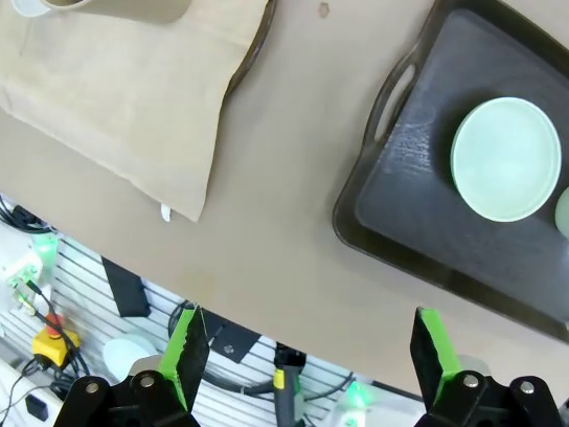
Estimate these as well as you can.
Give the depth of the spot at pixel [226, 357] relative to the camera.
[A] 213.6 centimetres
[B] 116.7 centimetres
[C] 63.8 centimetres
[C] 63.8 centimetres
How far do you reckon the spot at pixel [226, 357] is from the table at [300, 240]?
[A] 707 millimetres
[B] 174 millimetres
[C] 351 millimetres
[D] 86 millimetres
[C] 351 millimetres
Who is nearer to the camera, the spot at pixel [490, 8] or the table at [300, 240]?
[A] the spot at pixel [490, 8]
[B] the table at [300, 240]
[A] the spot at pixel [490, 8]
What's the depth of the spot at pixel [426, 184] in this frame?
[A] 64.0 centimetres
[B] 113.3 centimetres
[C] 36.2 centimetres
[C] 36.2 centimetres
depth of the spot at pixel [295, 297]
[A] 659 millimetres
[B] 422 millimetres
[B] 422 millimetres
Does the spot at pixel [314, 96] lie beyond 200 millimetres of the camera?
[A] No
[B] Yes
[B] Yes
